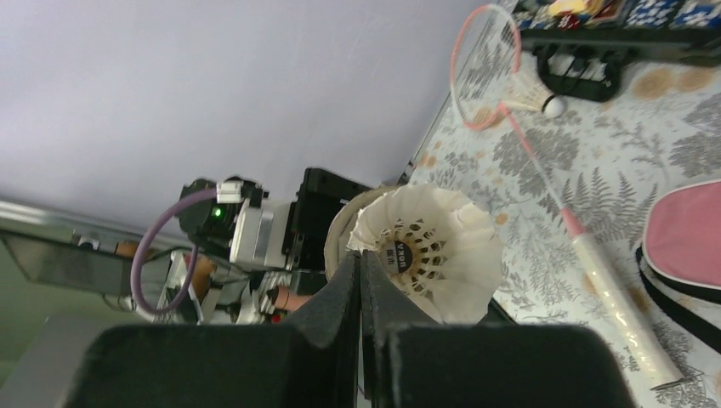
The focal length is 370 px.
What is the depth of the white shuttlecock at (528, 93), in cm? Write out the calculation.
Actual span ≈ 8.5 cm
Opposite edges: (508, 85), (565, 107)
Span in pixels = √((565 - 508)² + (107 - 85)²) = 61 px
Depth = focal length × actual span / span in pixels = 370 × 8.5 / 61 = 51.6 cm
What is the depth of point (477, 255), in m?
0.17
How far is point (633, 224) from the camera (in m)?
0.41
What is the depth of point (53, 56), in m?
0.63
